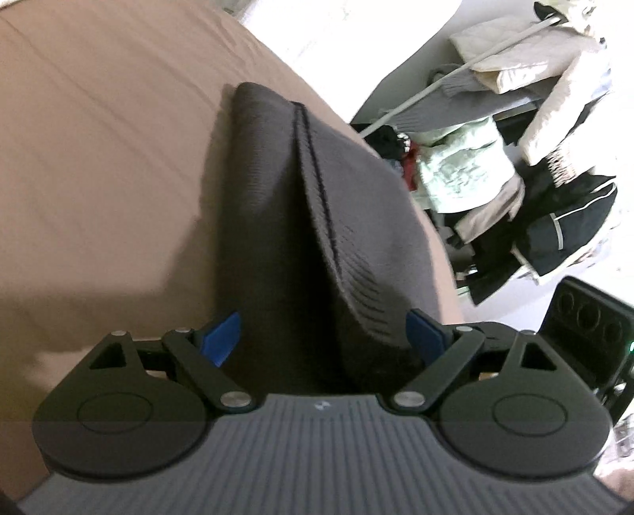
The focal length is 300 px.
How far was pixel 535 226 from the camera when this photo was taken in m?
1.319

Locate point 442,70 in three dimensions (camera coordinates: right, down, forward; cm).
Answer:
(50.9, -78.4, 94.9)

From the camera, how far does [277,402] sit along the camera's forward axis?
0.209 feet

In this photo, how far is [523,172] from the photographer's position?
4.406ft

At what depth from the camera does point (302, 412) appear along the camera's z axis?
2.37 inches

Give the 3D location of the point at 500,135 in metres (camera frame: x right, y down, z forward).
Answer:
(0.852, -0.589, 1.098)

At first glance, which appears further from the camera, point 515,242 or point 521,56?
point 515,242

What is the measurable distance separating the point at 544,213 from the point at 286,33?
158.1 centimetres

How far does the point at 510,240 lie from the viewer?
1571 mm

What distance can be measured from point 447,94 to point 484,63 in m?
0.202

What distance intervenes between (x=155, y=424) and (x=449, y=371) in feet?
0.253

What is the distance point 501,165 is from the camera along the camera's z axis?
118.1 cm

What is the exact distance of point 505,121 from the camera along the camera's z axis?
1.067 metres

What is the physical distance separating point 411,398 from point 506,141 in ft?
5.110

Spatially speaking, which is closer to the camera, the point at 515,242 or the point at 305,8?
the point at 305,8

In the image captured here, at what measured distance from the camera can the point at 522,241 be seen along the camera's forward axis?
1453mm

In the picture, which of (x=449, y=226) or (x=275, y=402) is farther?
(x=449, y=226)
